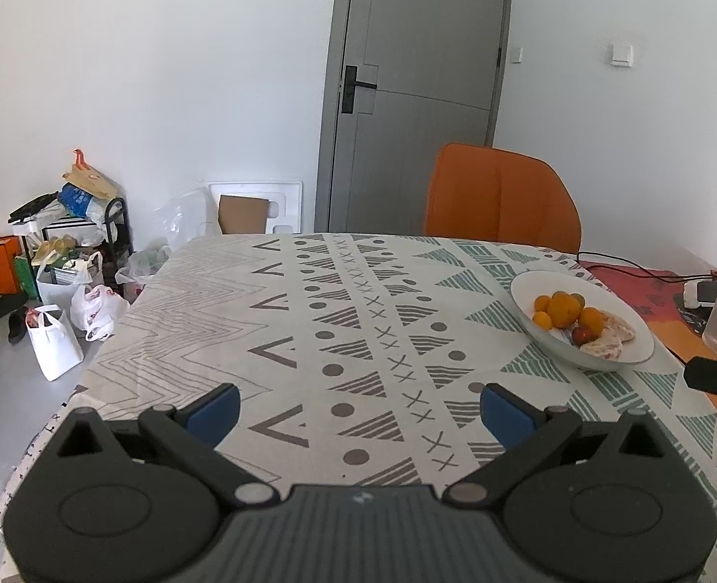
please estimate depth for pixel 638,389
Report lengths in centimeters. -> Roughly 31.1cm
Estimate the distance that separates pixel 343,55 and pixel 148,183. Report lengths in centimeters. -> Roughly 111.6cm
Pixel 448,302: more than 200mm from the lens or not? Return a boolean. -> True
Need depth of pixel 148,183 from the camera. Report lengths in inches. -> Roughly 60.5in
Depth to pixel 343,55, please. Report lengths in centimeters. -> Roughly 141.1cm
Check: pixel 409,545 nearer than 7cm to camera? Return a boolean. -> True
